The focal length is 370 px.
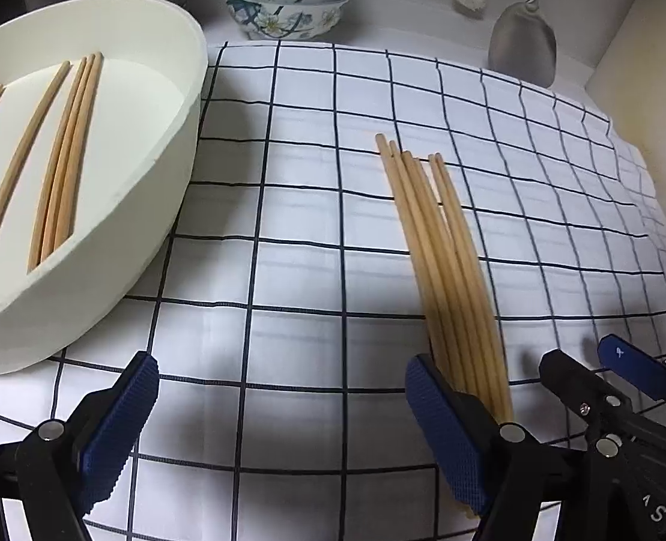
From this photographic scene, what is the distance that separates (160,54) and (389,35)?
26.1cm

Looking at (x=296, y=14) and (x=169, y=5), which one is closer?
(x=169, y=5)

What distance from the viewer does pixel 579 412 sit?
0.396ft

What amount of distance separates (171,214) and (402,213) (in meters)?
0.132

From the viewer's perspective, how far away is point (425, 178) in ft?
0.775

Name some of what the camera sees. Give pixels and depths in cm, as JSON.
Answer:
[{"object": "white oval dish", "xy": [139, 230], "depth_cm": 12.6}, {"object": "metal spatula", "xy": [526, 32], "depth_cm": 28.3}, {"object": "checked cloth", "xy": [283, 230], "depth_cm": 20.0}]

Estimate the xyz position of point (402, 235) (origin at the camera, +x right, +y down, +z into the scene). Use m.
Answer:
(0.041, -0.020, 0.214)

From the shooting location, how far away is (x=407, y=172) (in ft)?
0.782

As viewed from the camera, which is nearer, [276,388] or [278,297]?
[276,388]

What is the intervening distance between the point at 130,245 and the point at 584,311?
0.276 meters

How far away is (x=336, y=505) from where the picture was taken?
13.9 cm

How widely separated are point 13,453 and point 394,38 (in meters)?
0.444

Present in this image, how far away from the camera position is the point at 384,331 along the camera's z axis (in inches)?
7.25

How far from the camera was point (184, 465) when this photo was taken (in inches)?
5.28

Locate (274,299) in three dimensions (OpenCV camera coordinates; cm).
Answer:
(-2.9, 1.4, 18.0)

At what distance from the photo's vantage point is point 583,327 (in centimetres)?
21.1

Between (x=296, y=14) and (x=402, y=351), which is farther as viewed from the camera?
(x=296, y=14)

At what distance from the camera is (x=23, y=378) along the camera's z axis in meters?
0.130
